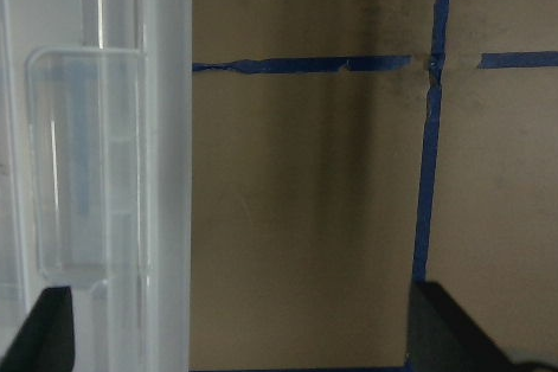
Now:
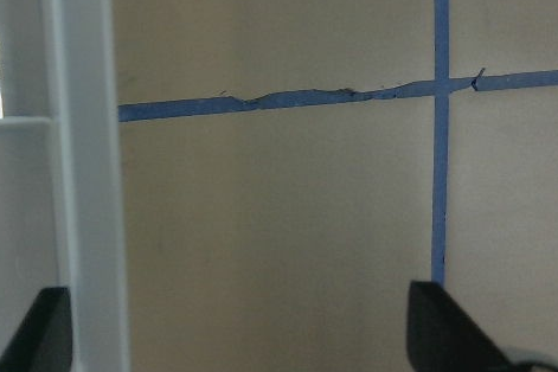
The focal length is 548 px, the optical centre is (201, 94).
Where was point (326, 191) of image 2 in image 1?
out of view
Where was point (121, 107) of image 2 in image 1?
[488, 55]
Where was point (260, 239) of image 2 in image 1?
out of view
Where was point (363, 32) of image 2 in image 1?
out of view
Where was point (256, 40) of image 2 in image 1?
out of view
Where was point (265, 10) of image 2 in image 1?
out of view
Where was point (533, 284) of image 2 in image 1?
out of view
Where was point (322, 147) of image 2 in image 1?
out of view
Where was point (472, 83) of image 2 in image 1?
out of view
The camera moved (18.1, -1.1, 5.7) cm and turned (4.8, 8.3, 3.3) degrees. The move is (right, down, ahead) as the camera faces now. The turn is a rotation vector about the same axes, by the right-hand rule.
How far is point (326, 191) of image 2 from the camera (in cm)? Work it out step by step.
Same point in image 1: out of view, so can't triangulate
Depth: about 35.2 cm
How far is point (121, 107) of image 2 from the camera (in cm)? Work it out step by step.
Same point in image 1: (488, 55)
Lens distortion: small
Corrected for the turn = (488, 55) rotated by (-4.8, -8.3, -3.3) degrees = (391, 89)
Disparity in x = 391 - 121 = 270 px
Pixels from centre = 391 - 201 = 190 px
Depth = (focal length * move right - pixels from centre * move ahead) / disparity = (548 * 18.1 - 190 * 5.7) / 270 = (9918.8 - 1083) / 270 = 8835.8 / 270 = 32.7 cm
